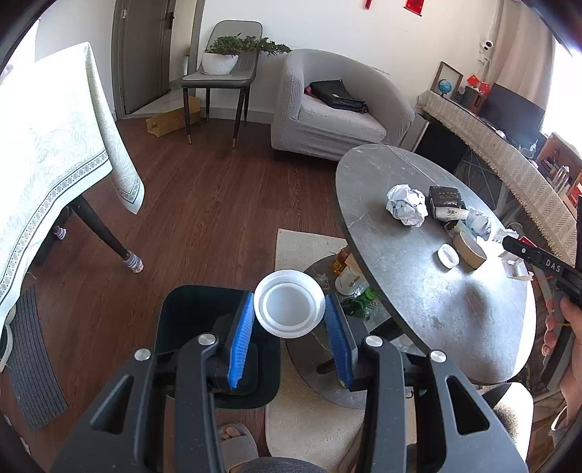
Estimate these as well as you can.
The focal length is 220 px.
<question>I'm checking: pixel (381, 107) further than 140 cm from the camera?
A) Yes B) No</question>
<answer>B</answer>
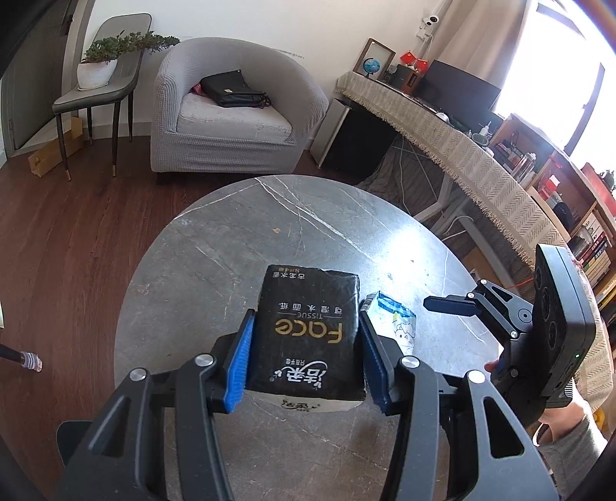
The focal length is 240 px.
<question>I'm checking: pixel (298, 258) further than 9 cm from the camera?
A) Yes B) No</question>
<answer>A</answer>
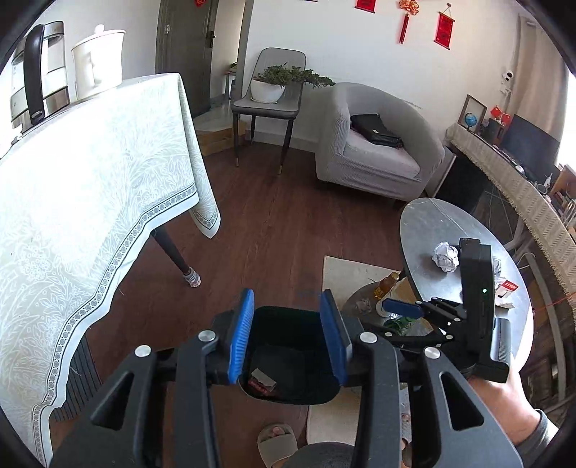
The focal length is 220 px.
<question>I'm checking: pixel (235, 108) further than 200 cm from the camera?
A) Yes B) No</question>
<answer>B</answer>
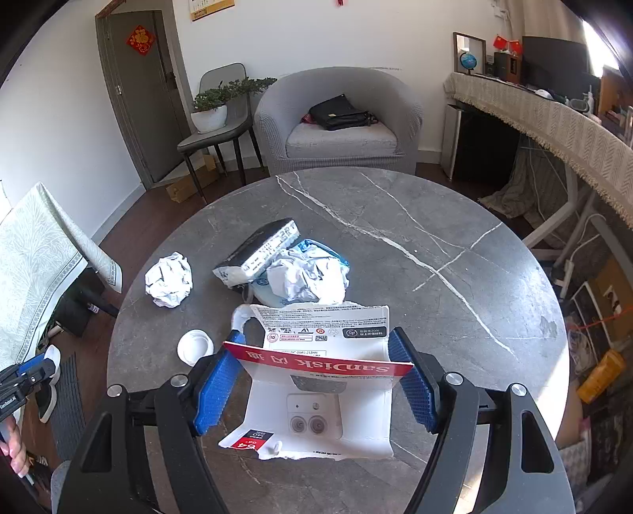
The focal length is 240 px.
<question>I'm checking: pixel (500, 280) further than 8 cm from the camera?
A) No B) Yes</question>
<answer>B</answer>
